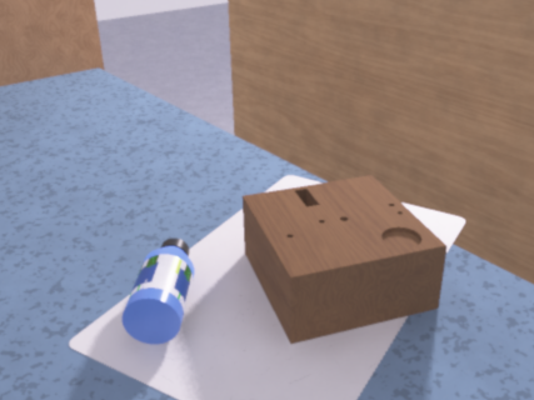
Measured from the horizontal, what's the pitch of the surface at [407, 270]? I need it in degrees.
90°.

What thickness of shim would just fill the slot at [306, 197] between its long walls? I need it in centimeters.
1.4 cm.

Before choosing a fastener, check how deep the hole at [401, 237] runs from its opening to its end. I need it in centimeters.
0.5 cm.

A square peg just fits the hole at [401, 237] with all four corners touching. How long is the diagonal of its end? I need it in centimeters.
3.7 cm.

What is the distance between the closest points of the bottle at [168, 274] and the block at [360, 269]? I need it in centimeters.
6.2 cm.

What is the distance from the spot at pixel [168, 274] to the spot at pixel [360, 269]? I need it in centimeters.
17.3 cm.

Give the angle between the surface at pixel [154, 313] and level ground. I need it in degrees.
90°.

